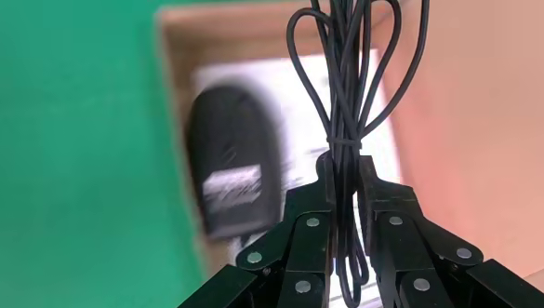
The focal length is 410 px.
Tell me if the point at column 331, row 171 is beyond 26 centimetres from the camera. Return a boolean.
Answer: false
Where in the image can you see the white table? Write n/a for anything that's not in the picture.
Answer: n/a
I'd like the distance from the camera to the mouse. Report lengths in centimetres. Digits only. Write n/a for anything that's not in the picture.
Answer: 28.0
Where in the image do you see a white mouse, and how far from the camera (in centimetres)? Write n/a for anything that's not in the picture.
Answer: n/a
